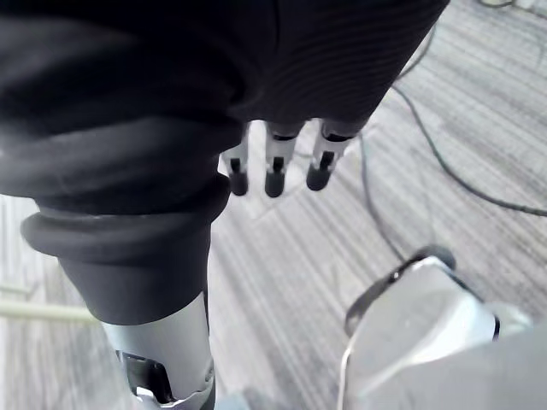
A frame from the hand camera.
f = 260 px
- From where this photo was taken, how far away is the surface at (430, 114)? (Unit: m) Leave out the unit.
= 0.472
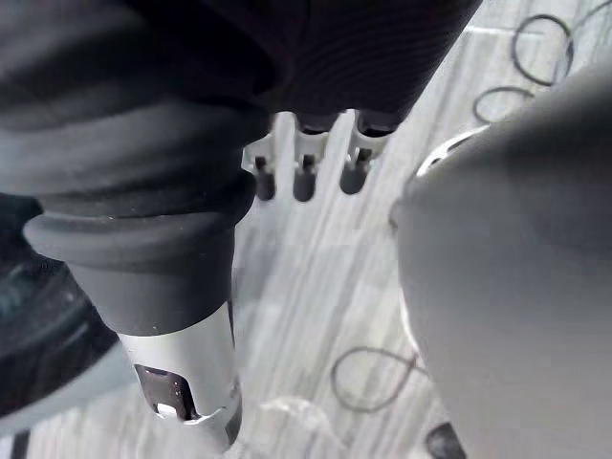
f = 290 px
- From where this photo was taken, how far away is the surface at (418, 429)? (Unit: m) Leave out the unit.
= 0.582
